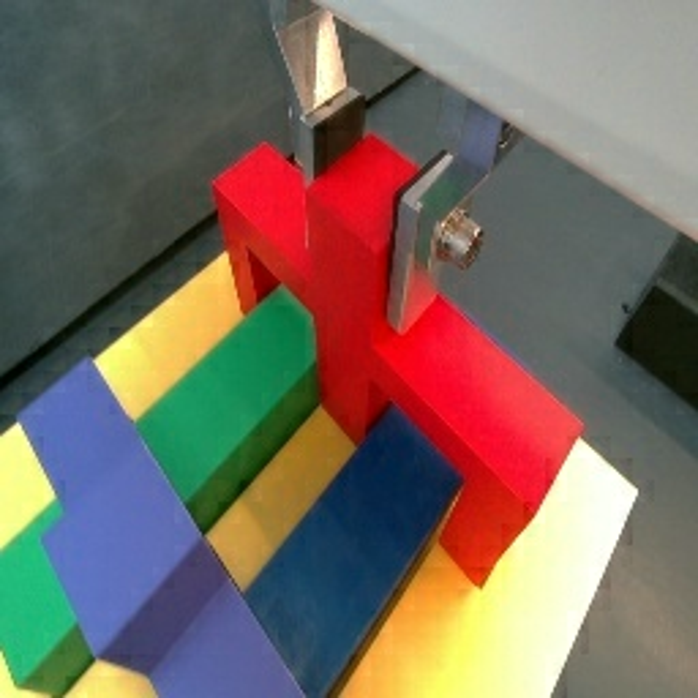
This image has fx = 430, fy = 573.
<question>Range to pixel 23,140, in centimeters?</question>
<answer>26.8 centimeters</answer>
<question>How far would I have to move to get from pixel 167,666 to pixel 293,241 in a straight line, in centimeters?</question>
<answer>11.6 centimeters</answer>
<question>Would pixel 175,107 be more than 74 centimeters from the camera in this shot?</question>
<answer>no</answer>
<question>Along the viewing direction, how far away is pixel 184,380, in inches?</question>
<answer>7.3 inches</answer>
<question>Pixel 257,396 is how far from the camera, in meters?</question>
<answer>0.183 meters</answer>
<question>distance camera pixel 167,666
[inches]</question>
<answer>4.9 inches</answer>
